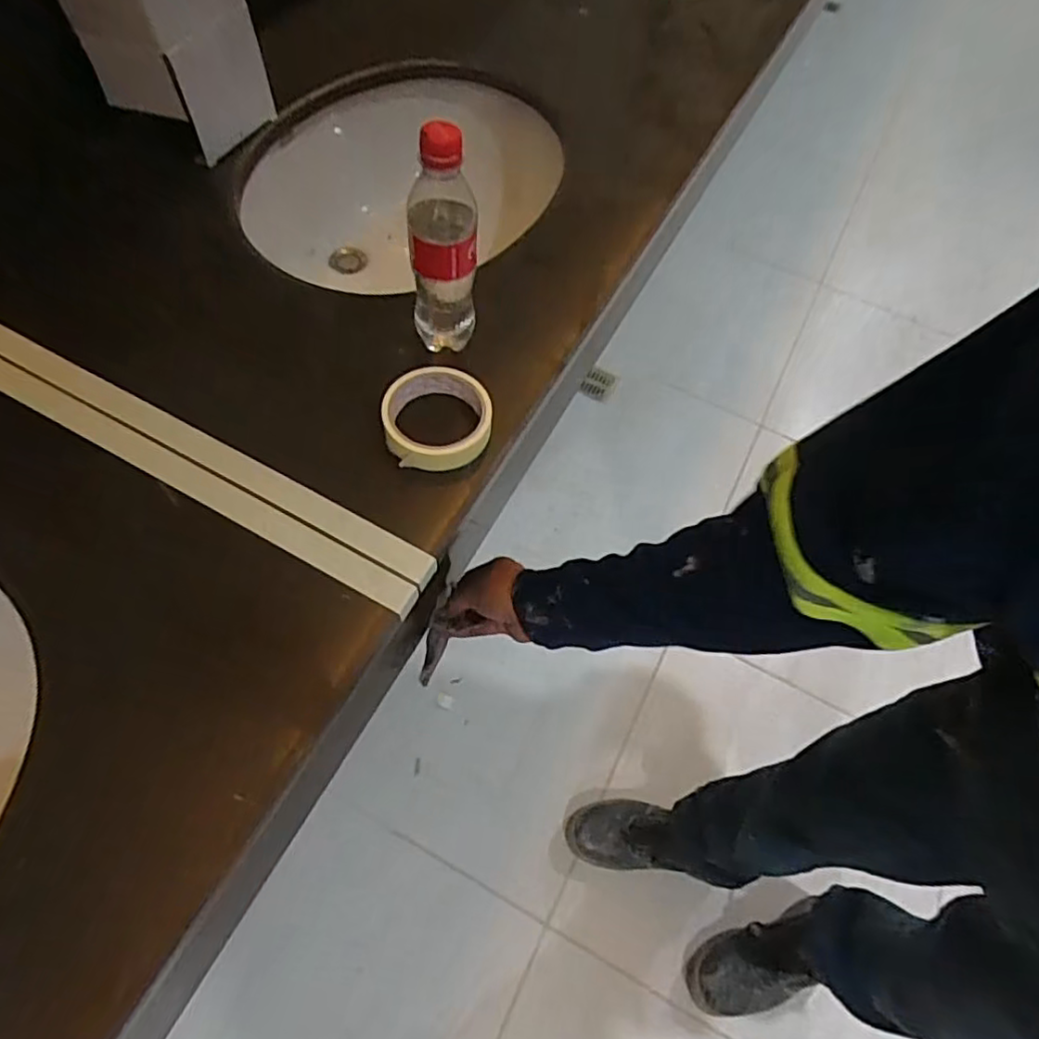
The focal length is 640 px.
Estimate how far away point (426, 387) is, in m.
0.53
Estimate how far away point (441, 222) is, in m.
0.49
